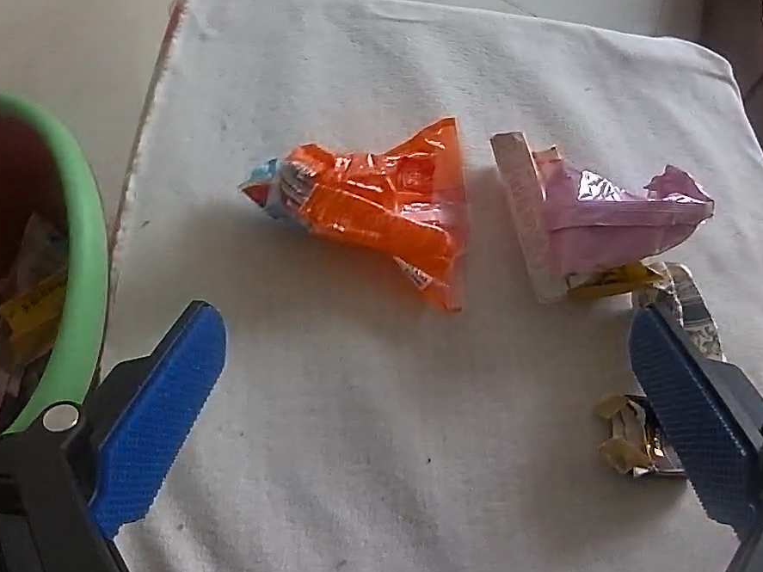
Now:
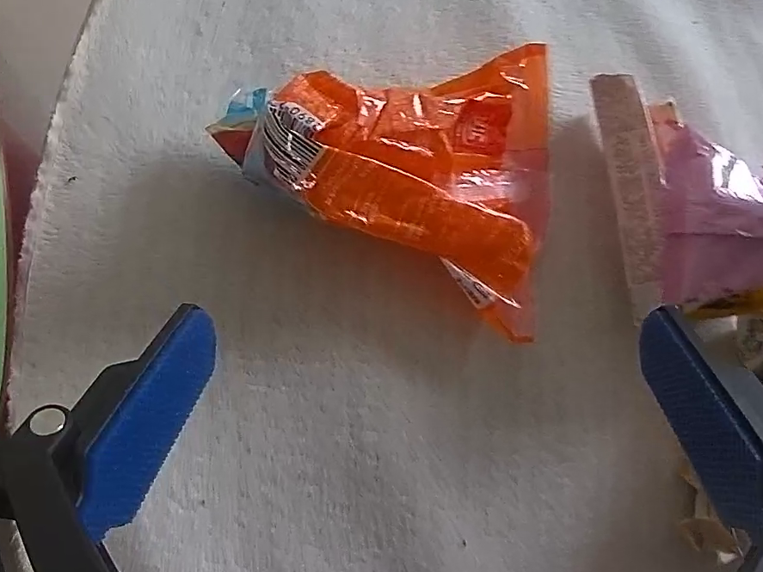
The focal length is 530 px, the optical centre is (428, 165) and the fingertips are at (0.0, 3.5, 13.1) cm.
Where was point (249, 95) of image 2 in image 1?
[265, 164]
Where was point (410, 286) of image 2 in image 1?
[376, 276]
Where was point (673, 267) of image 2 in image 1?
[555, 253]
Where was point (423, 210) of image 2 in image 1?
[378, 223]
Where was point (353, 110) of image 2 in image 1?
[331, 165]
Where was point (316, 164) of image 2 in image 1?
[312, 195]
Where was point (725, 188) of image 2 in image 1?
[589, 196]
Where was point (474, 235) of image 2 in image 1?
[412, 239]
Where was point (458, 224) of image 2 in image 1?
[400, 231]
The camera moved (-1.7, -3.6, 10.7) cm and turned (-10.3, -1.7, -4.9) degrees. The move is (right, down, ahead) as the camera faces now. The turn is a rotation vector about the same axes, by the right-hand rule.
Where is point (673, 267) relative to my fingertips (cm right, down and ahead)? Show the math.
In image 1: (555, 253)
Lens distortion: too large to triangulate
Estimated depth ≈ 18.6 cm
Right of the camera ≈ 9.4 cm
Down from the camera ≈ 3.9 cm
Offset = (right, down, depth) - fingertips = (9.4, 3.9, 18.6) - (0.0, 3.5, 13.1) = (9.4, 0.4, 5.5) cm
Between the fingers? no
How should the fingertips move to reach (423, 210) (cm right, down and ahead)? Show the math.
In image 1: (378, 223)
Lens distortion: small
With the camera's turn undone = (378, 223) rotated by (10.3, 1.7, 4.9) degrees = (393, 124)
Disparity in y = 124 - 210 = -86 px
Pixels from centre = 124 - 165 = -41 px
Depth = (focal length × move down - pixels from centre × move ahead) / disparity = (530 × (-3.6) - (-41) × 10.7) / (-86) = (-1908 - (-438.7)) / (-86) = -1469.3 / (-86) = 17.1 cm
Right of the camera = (x - centre x) × depth / focal length = (423 - 428) × 17.1 / 530 = -0.2 cm
Down from the camera = (y - centre y) × depth / focal length = (210 - 165) × 17.1 / 530 = 1.5 cm
Offset = (right, down, depth) - fingertips = (-0.2, 1.5, 17.1) - (0.0, 3.5, 13.1) = (-0.2, -2.0, 4.0) cm
Between the fingers? no
